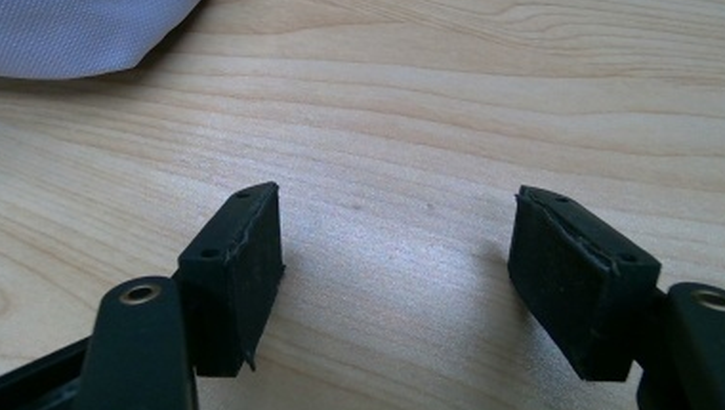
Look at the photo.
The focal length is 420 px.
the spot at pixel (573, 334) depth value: 2.8 inches
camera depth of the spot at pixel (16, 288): 4.1 inches
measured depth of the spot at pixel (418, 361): 3.8 inches
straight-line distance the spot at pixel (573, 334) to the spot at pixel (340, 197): 2.6 inches
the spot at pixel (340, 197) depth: 4.6 inches
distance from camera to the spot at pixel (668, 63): 5.7 inches
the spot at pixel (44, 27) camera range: 4.5 inches
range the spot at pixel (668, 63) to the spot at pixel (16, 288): 8.3 inches
